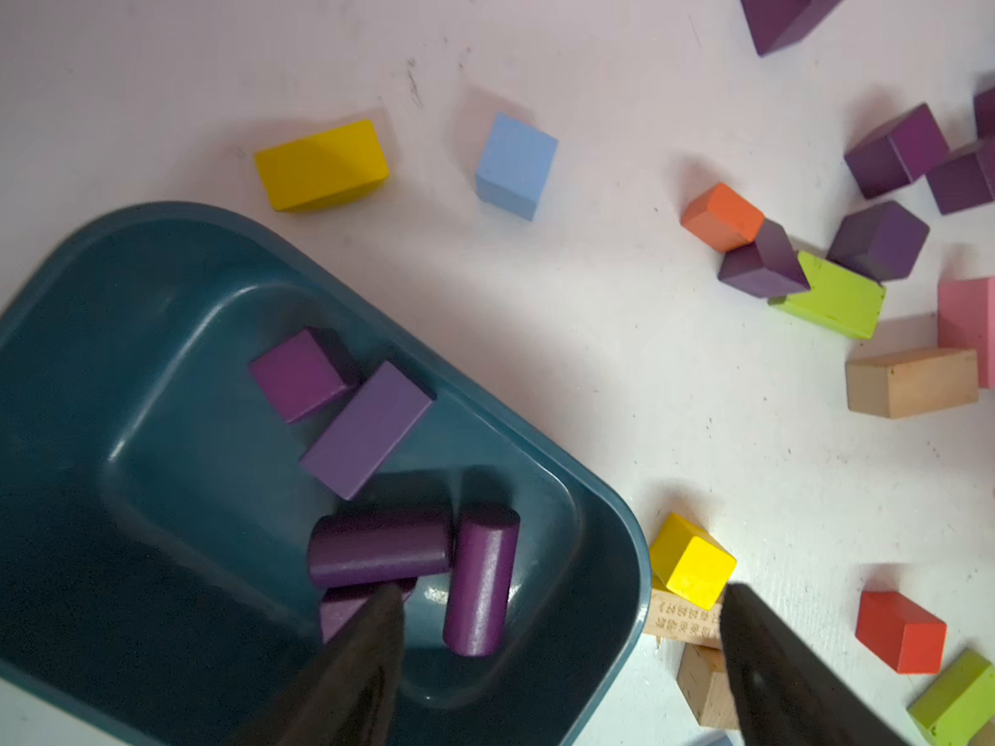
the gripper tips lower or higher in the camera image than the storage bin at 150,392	Lower.
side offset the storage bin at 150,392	Left: 0.187 meters.
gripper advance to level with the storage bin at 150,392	0.105 meters.
